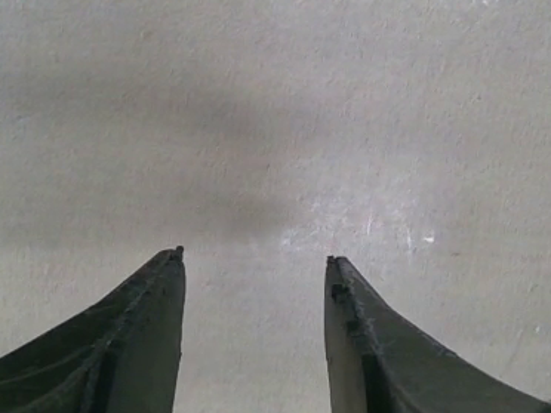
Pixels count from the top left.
Query: At what distance from the camera does the point at column 479, row 56 appear in m? Tell me briefly.
Result: Roughly 0.18m.
Query: Say which is more distant from the camera: the point at column 73, row 153 or the point at column 391, row 357. Answer in a sentence.
Result: The point at column 73, row 153 lies farther out.
Query: How far does the point at column 427, row 185 lie from the point of view of this shot in m? Tell me briefly.
Result: Close to 0.19m.
Query: Find the depth of the point at column 267, row 249. [m] Answer in a sentence.
Result: That's 0.19m.
Query: Give the depth of the point at column 2, row 138 relative to the camera. [m] Tell me briefly.
Result: 0.17m from the camera.
Query: For this image, is the point at column 27, row 284 less than 0.092m away from the camera? Yes or no?
Result: no
